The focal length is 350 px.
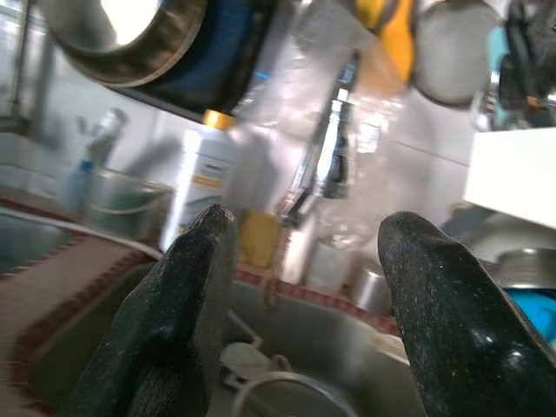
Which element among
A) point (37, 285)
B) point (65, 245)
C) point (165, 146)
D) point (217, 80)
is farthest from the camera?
point (165, 146)

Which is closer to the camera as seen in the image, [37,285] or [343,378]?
[37,285]

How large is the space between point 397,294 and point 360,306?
517 millimetres

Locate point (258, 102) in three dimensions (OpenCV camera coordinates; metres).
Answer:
(-0.036, -0.171, 0.598)

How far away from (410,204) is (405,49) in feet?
0.844

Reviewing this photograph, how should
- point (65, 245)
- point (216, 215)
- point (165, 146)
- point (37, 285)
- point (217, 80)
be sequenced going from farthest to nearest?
point (165, 146)
point (217, 80)
point (65, 245)
point (37, 285)
point (216, 215)

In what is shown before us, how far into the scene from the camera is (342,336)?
56.0 cm

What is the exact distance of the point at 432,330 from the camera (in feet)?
0.228

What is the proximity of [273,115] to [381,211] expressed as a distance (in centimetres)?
24.1

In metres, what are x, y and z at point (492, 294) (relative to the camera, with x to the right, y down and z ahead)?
(0.037, 0.016, 0.061)

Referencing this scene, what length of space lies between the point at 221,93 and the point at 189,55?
7.2 cm

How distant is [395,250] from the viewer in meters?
0.094

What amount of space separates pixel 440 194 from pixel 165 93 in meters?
0.499

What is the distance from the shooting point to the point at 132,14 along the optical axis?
0.482 meters

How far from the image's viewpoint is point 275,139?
1.976 ft

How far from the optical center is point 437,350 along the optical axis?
6.7cm

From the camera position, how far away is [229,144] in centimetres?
52.5

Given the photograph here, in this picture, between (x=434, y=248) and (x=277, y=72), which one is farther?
(x=277, y=72)

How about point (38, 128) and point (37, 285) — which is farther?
point (38, 128)

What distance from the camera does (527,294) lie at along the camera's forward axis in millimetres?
467

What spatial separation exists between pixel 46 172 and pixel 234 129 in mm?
340

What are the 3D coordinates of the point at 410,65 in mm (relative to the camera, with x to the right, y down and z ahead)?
(206, -216, 548)

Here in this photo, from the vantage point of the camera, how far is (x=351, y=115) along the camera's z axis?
16.12 inches
